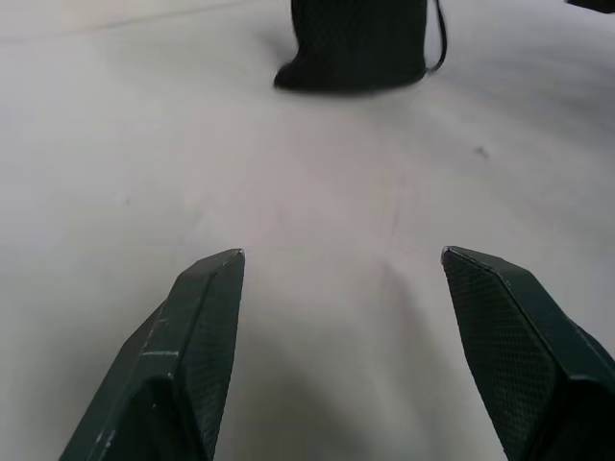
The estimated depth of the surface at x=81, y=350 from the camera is 0.09m.
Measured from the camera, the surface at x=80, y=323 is 0.10m away.
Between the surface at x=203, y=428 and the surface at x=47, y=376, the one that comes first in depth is the surface at x=203, y=428.
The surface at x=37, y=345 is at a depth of 0.09m.
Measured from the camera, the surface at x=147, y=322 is 0.07m away.
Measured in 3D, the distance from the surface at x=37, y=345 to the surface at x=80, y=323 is 0.01m.
